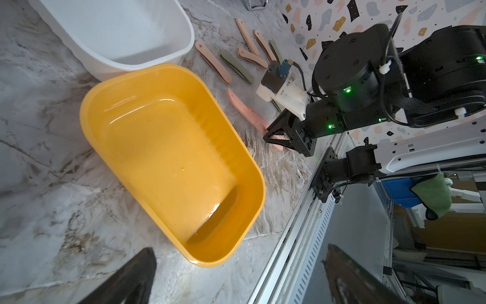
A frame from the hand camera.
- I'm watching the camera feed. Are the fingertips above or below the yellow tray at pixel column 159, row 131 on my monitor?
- below
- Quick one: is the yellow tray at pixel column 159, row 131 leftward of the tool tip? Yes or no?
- yes
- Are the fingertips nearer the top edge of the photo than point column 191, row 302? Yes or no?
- yes
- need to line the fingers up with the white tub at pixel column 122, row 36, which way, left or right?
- left
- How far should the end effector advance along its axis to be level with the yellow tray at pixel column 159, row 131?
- around 18.8 centimeters
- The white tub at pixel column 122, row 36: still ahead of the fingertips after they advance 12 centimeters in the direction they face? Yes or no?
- yes
